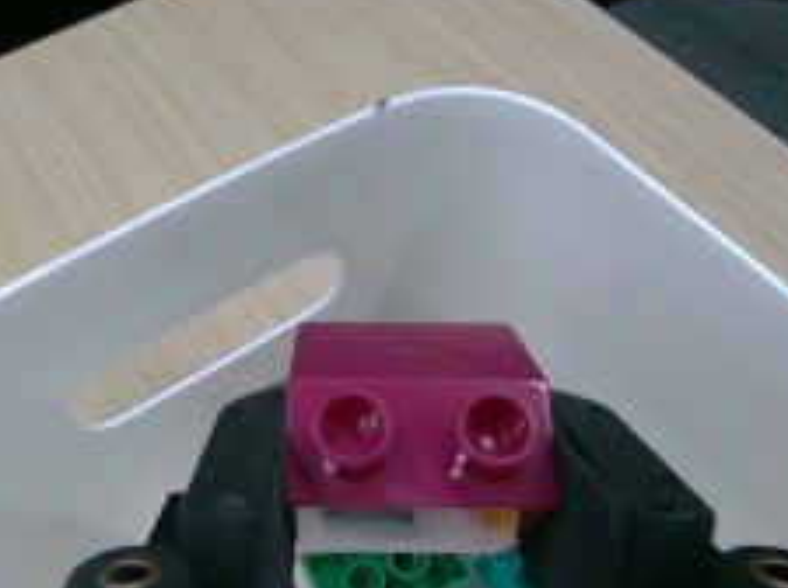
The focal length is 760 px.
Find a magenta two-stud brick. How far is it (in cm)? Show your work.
Pixel: (425, 414)
Opposite edges: (285, 420), (551, 420)
Apparent span = 551 - 285 = 266 px
Physical span ≈ 3.2 cm
Depth = focal length × physical span / apparent span = 760 × 3.2 / 266 = 9.1 cm
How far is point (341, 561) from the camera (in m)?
0.247
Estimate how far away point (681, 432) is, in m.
0.197
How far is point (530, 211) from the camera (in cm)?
19.4
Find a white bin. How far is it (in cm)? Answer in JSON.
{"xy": [726, 348], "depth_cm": 16.9}
